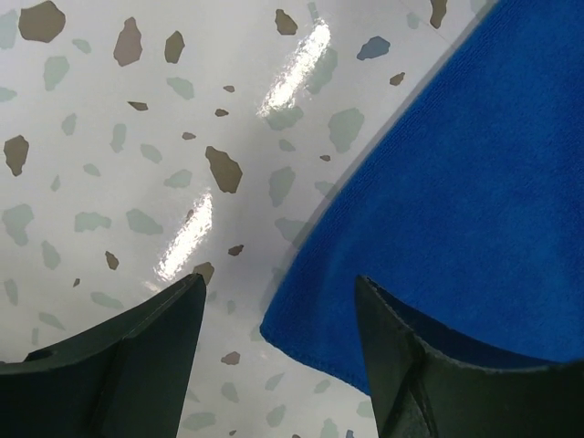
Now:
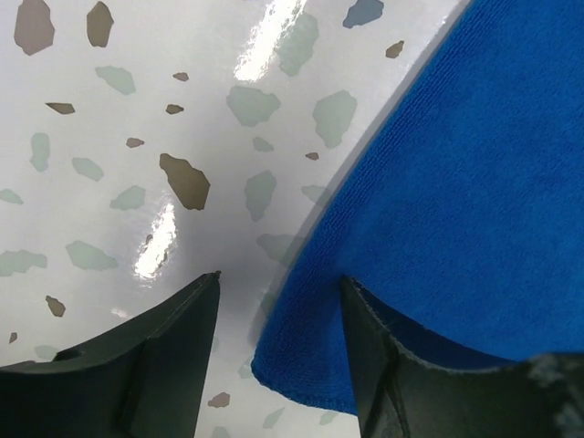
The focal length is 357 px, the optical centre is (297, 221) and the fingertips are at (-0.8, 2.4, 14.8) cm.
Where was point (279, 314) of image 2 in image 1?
[286, 284]
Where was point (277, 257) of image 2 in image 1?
[290, 238]
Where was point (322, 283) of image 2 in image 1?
[323, 261]
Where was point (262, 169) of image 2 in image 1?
[284, 165]
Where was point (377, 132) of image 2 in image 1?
[378, 143]
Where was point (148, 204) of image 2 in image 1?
[192, 185]
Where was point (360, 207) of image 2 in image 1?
[359, 202]
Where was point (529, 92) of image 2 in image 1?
[505, 120]
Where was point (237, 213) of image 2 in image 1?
[261, 199]
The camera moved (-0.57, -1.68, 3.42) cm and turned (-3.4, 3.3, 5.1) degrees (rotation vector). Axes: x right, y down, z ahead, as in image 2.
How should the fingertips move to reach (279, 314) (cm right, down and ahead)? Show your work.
Match in image 1: (286, 284)
Lens distortion: small
Without the rotation = (286, 284) rotated by (3.4, -3.3, -5.1) degrees = (270, 264)
Parallax in y = 264 - 314 = -50 px
Pixels from centre = 264 - 221 = 43 px
Depth = (focal length × move down - pixels from centre × move ahead) / parallax = (357 × (-1.68) - 43 × 3.42) / (-50) = (-599.76 - 147.06) / (-50) = -746.82 / (-50) = 14.9 cm
Right of the camera = (x - centre x) × depth / focal length = (279 - 297) × 14.9 / 357 = -0.8 cm
Down from the camera = (y - centre y) × depth / focal length = (314 - 221) × 14.9 / 357 = 3.9 cm
From the fingertips = (right, down, depth) - fingertips = (-0.8, 3.9, 14.9) - (-0.8, 2.4, 14.8) = (0.0, 1.5, 0.1) cm
Between the fingers? maybe
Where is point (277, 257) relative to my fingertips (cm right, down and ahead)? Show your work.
Match in image 1: (290, 238)
Lens distortion: small
Without the rotation = (290, 238) rotated by (3.4, -3.3, -5.1) degrees = (270, 218)
Parallax in y = 218 - 257 = -39 px
Pixels from centre = 218 - 221 = -3 px
Depth = (focal length × move down - pixels from centre × move ahead) / parallax = (357 × (-1.68) - (-3) × 3.42) / (-39) = (-599.76 - (-10.26)) / (-39) = -589.5 / (-39) = 15.1 cm
Right of the camera = (x - centre x) × depth / focal length = (277 - 297) × 15.1 / 357 = -0.8 cm
Down from the camera = (y - centre y) × depth / focal length = (257 - 221) × 15.1 / 357 = 1.5 cm
From the fingertips = (right, down, depth) - fingertips = (-0.8, 1.5, 15.1) - (-0.8, 2.4, 14.8) = (0.0, -0.9, 0.3) cm
Between the fingers? maybe
